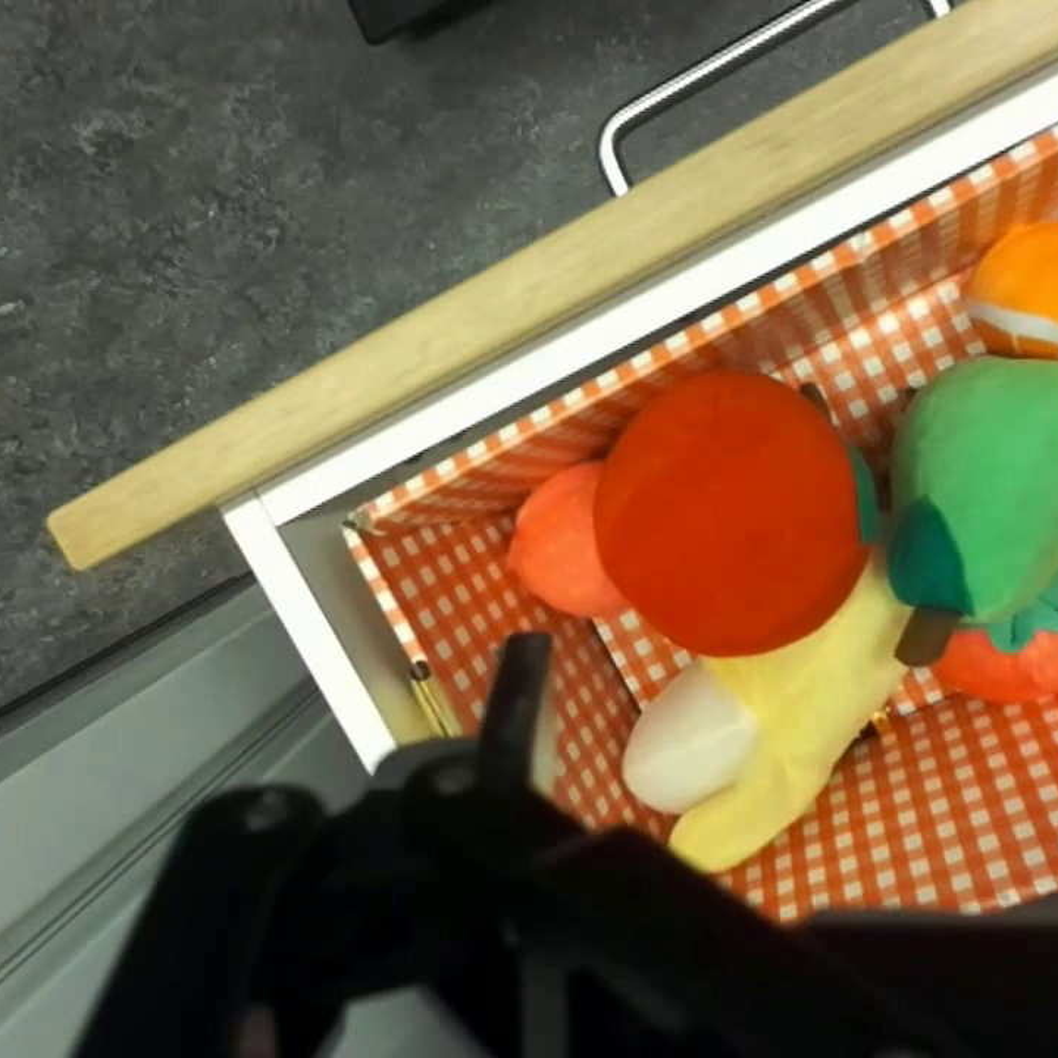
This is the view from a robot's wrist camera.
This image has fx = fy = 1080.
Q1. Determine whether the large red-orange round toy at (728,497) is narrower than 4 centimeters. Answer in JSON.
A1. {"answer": false}

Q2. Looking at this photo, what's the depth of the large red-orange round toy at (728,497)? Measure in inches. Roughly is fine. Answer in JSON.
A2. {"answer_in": 11}

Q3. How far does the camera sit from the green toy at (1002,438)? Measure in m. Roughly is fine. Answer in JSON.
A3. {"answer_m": 0.30}

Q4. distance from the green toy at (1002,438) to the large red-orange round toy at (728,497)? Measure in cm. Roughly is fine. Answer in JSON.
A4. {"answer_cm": 8}

